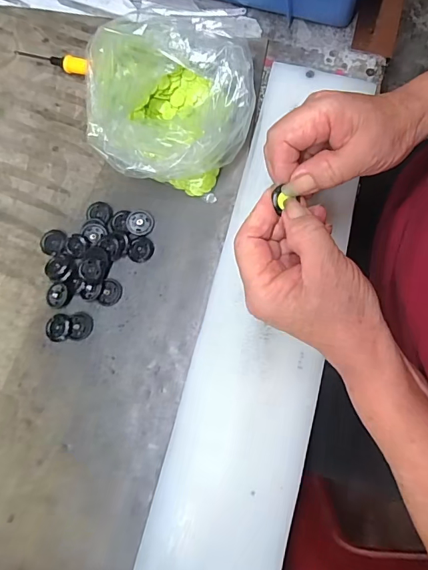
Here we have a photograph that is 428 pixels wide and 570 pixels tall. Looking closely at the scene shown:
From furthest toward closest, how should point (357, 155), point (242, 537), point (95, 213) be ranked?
point (95, 213) > point (242, 537) > point (357, 155)

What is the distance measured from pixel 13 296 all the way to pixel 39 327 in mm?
33

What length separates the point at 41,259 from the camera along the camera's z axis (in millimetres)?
363

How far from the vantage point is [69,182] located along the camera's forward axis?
36.5 centimetres

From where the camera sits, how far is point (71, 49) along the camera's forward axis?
371 millimetres

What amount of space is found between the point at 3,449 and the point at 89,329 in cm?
9.5

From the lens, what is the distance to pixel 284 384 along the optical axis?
0.316 m

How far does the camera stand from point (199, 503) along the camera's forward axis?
320 mm

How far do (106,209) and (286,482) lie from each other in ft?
0.791

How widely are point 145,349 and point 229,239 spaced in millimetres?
102

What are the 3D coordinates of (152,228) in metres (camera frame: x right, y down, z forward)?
(-0.046, -0.052, 0.346)

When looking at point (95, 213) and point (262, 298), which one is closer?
point (262, 298)

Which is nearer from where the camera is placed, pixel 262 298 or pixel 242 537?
pixel 262 298

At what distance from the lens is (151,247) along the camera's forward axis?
1.136ft

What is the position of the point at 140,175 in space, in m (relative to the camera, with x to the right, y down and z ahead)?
(-0.050, -0.084, 0.304)

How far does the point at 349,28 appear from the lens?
32.4 centimetres

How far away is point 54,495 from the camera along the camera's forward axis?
13.64 inches

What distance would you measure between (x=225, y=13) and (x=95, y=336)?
0.299 m

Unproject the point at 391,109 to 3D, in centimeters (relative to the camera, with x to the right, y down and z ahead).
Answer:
(10.9, -10.9, 22.6)

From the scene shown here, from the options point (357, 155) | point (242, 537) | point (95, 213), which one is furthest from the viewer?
point (95, 213)

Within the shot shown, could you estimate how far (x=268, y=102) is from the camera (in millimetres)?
326

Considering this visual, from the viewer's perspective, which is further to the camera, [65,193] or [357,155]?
[65,193]

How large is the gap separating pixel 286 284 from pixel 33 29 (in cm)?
34.7
